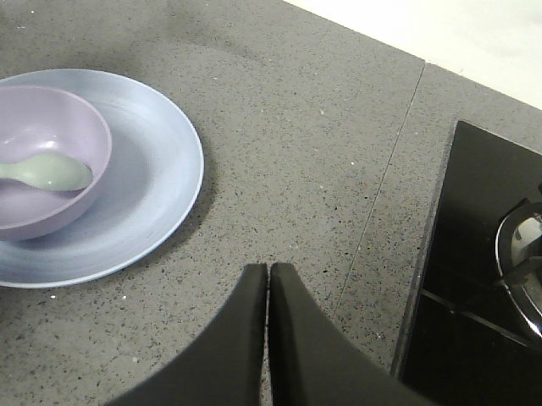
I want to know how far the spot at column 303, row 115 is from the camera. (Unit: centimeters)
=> It's 46.8cm away.
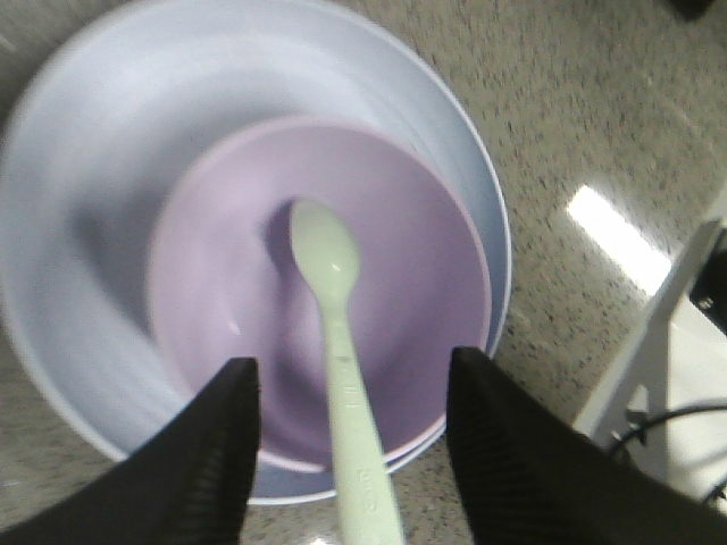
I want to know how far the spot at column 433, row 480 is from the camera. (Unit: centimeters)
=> It's 26.5cm away.
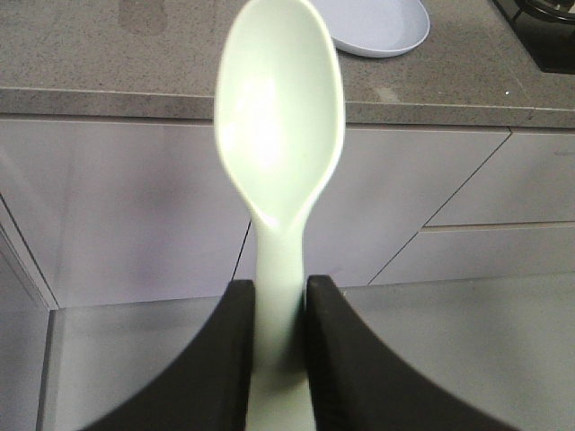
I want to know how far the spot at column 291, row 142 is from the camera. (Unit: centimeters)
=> It's 13.3cm away.
